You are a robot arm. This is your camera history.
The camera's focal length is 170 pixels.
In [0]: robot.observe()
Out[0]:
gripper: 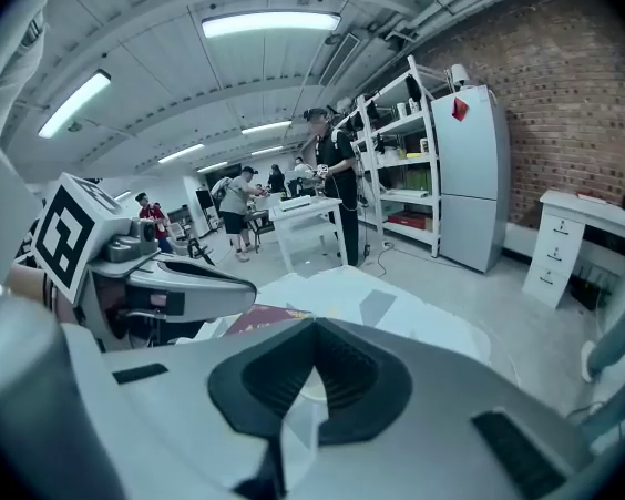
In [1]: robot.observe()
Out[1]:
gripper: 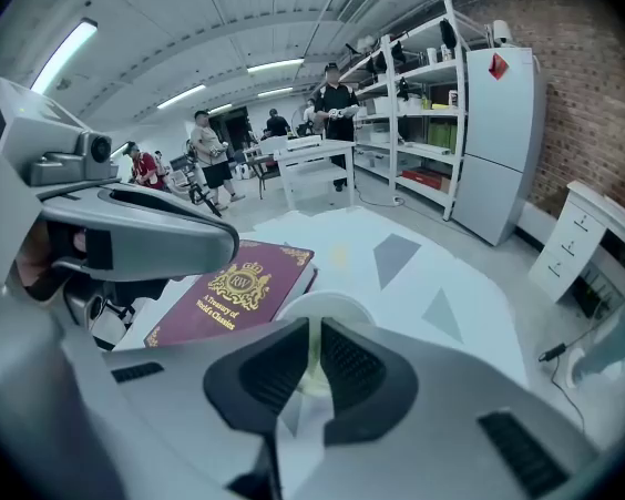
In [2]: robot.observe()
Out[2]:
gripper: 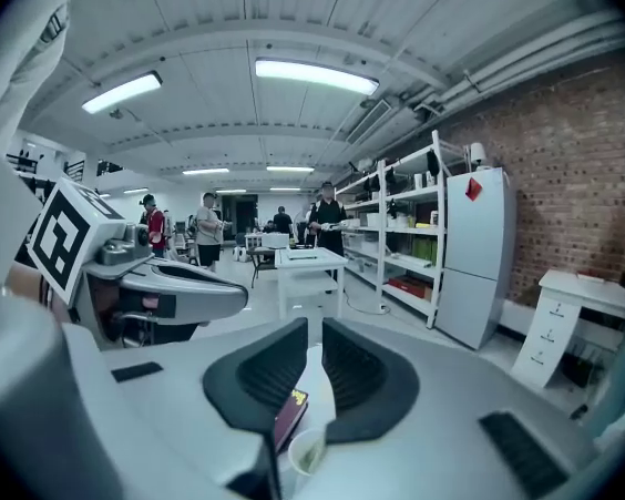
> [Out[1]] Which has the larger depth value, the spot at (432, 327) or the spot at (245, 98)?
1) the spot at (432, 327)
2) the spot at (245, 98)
2) the spot at (245, 98)
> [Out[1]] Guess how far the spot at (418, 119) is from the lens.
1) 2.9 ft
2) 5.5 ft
2) 5.5 ft
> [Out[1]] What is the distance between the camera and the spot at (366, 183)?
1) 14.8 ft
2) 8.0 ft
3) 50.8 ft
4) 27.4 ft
2) 8.0 ft
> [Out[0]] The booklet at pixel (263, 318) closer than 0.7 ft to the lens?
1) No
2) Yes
1) No
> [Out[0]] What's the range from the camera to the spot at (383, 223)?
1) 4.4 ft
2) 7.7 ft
2) 7.7 ft
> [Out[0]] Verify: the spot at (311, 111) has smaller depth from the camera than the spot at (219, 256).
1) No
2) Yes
2) Yes
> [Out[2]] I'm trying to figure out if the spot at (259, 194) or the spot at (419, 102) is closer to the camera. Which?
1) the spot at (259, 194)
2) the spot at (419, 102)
2) the spot at (419, 102)
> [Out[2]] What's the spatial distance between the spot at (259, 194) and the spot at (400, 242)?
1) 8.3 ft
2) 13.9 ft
2) 13.9 ft
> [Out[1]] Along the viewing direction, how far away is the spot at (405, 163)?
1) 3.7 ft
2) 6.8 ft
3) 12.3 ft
2) 6.8 ft
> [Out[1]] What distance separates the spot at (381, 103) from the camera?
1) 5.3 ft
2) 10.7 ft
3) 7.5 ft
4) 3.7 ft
1) 5.3 ft
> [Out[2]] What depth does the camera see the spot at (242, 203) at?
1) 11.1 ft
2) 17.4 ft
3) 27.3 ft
2) 17.4 ft
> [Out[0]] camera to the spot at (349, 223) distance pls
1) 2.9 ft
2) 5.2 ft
2) 5.2 ft
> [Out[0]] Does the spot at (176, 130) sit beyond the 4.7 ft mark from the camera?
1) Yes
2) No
1) Yes
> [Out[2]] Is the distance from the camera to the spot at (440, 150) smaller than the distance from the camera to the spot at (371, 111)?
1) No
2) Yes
2) Yes
